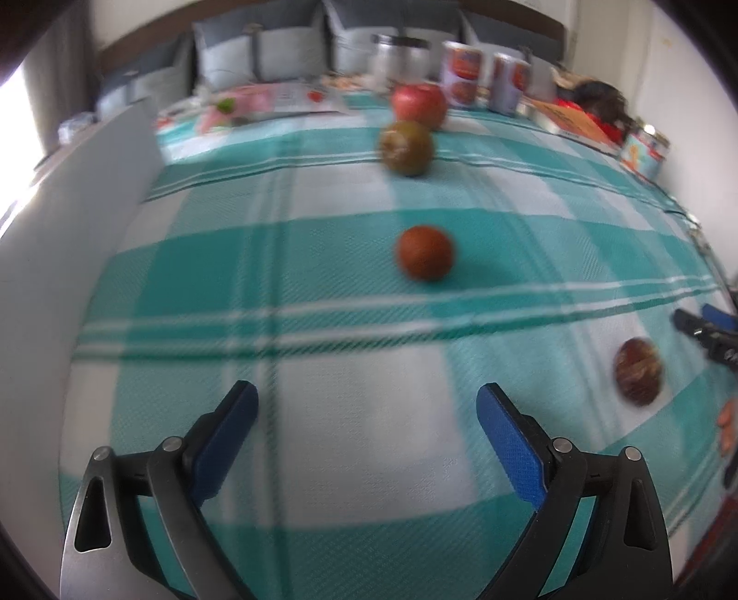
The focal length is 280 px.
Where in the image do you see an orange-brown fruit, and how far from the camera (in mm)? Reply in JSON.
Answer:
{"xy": [425, 253], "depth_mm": 132}

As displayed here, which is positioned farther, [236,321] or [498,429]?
[236,321]

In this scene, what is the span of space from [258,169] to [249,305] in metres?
0.153

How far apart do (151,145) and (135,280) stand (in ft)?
0.599

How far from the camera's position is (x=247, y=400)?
3.87 inches

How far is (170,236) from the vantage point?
0.173 m

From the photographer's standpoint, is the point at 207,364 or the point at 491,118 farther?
the point at 491,118

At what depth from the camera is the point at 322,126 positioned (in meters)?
0.282

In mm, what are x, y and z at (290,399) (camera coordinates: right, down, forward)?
(-31, 39, 113)

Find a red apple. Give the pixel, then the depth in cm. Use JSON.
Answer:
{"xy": [419, 104], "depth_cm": 24.7}

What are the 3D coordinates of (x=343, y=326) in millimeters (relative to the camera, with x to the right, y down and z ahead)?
(-10, 9, 133)

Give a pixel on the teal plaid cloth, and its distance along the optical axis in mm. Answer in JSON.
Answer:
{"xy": [322, 453], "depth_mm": 100}

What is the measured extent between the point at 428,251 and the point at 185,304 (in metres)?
0.134

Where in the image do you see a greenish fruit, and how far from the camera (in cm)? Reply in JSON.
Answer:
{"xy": [406, 147], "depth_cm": 18.6}

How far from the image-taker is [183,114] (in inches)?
26.80

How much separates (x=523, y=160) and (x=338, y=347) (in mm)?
290

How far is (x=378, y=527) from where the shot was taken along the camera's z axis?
0.083 meters

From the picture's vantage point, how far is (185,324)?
132 millimetres

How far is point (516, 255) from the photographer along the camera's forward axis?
162 millimetres

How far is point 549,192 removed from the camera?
0.216m

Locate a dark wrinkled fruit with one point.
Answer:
(638,376)

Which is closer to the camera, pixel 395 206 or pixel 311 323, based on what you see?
pixel 311 323
